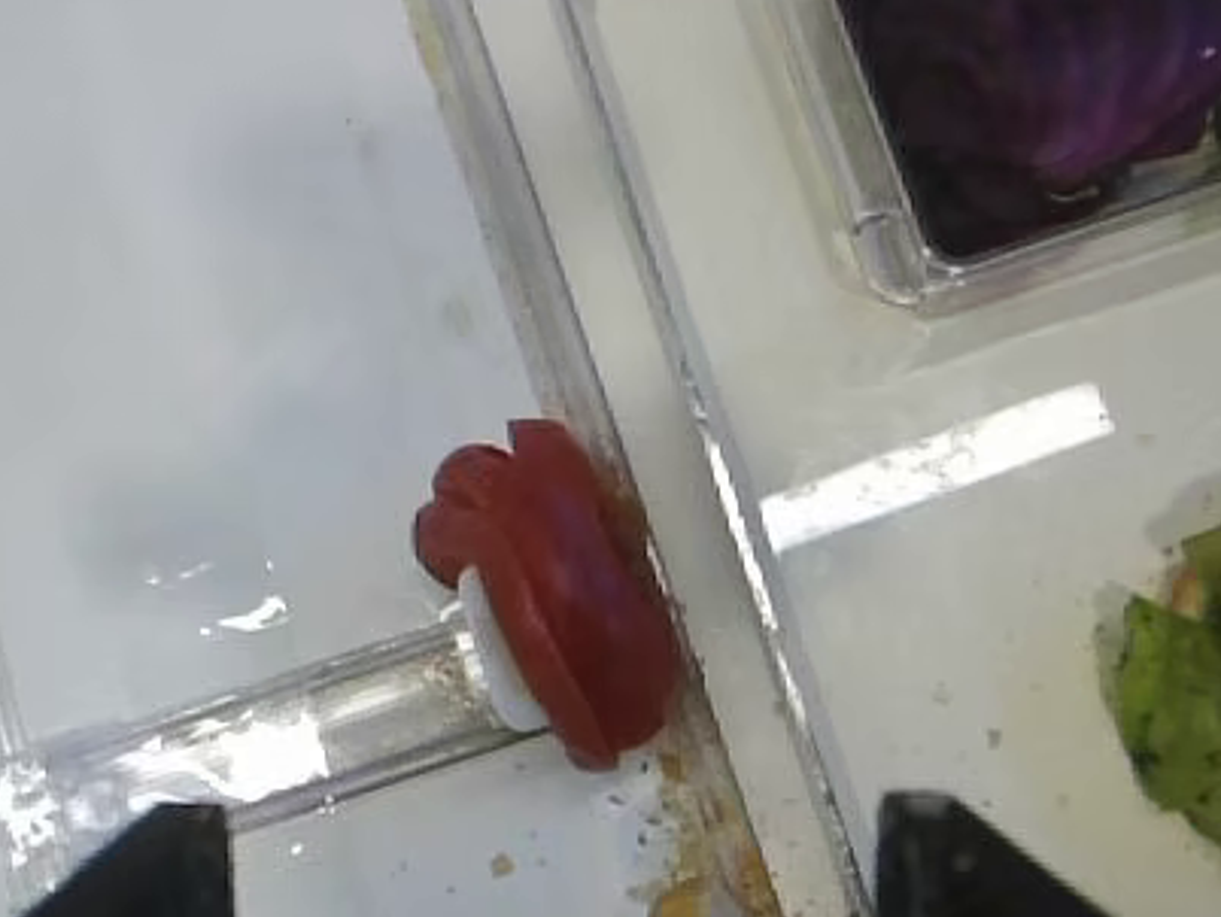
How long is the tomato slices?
approximately 0.080 metres
